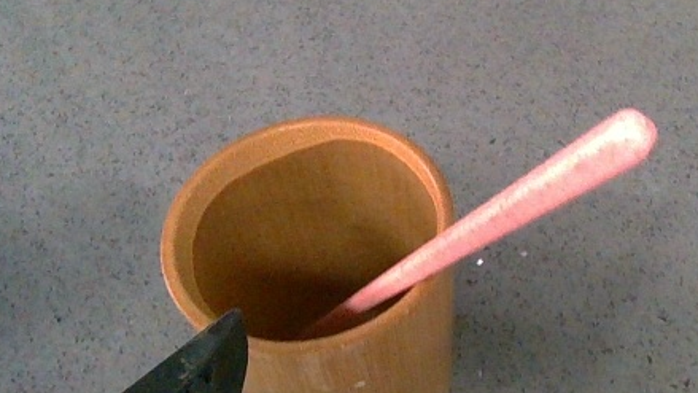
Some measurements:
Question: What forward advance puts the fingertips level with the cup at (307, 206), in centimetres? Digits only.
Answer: 11.3

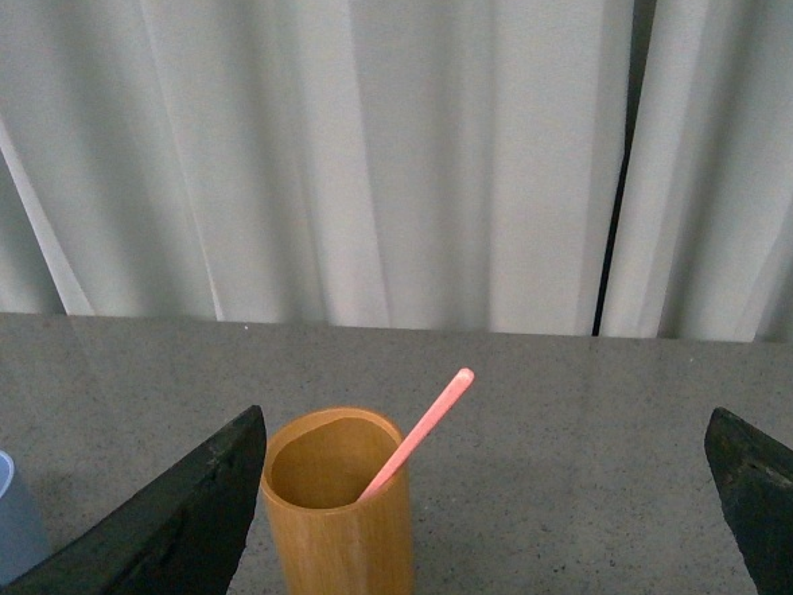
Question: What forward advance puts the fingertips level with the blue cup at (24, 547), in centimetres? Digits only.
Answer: 13.6

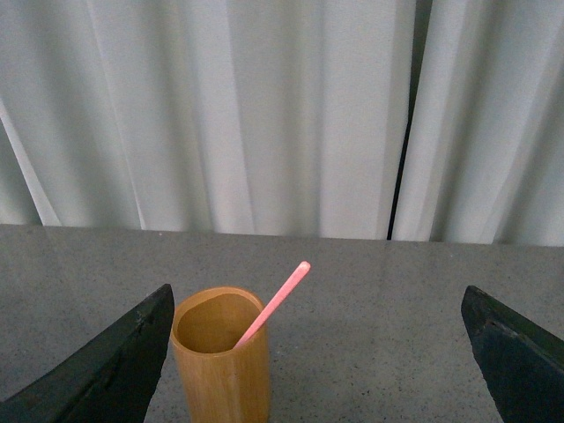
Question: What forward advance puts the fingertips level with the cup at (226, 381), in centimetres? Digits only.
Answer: 9.7

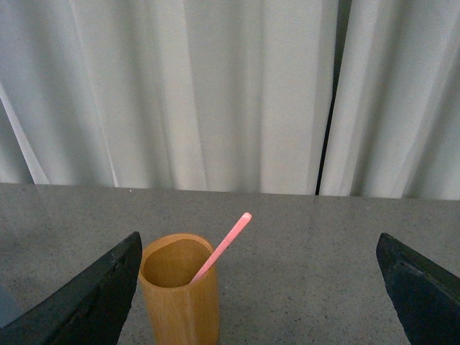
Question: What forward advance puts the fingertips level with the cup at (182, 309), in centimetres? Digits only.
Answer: 9.7

